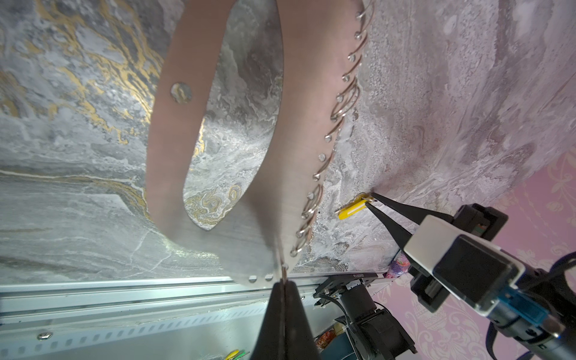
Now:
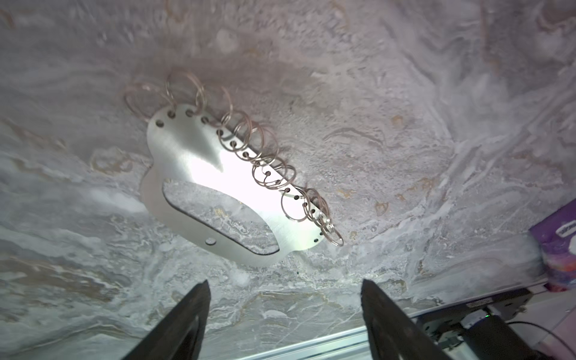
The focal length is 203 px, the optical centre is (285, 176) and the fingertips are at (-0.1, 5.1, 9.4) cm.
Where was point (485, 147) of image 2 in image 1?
[435, 181]
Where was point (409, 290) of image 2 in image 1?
[344, 254]
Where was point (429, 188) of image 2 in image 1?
[407, 191]
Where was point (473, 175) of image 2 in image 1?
[421, 193]
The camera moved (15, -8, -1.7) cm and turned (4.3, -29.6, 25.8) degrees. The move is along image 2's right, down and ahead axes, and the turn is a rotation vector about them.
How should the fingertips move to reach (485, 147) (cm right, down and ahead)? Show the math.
Match in image 1: (435, 181)
Lens distortion: small
Without the rotation = (435, 181) rotated by (-4.3, 29.6, -25.8) degrees = (701, 44)
Disparity in x = 701 - 485 = 216 px
Pixels from centre = 701 - 285 = 416 px
Depth = (focal length · move right - pixels from centre · move ahead) / disparity = (203 · 15 - 416 · (-1.7)) / 216 = (3045 - (-707.2)) / 216 = 3752.2 / 216 = 17.4 cm
Right of the camera ≈ 17.2 cm
Down from the camera ≈ -2.3 cm
Offset = (right, down, depth) - fingertips = (17.2, -2.3, 17.4) - (-0.1, 5.1, 9.4) = (17.3, -7.4, 8.0) cm
Would the fingertips close on that exact spot? no
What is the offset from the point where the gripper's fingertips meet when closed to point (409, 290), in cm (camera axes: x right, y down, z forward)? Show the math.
Match in image 1: (344, 254)
Lens distortion: small
Without the rotation = (344, 254) rotated by (-4.3, 29.6, -25.8) degrees = (550, 230)
Disparity in x = 550 - 409 = 141 px
Pixels from centre = 550 - 285 = 265 px
Depth = (focal length · move right - pixels from centre · move ahead) / disparity = (203 · 15 - 265 · (-1.7)) / 141 = (3045 - (-450.5)) / 141 = 3495.5 / 141 = 24.8 cm
Right of the camera ≈ 15.2 cm
Down from the camera ≈ 13.1 cm
Offset = (right, down, depth) - fingertips = (15.2, 13.1, 24.8) - (-0.1, 5.1, 9.4) = (15.3, 8.0, 15.4) cm
Would the fingertips close on that exact spot? no
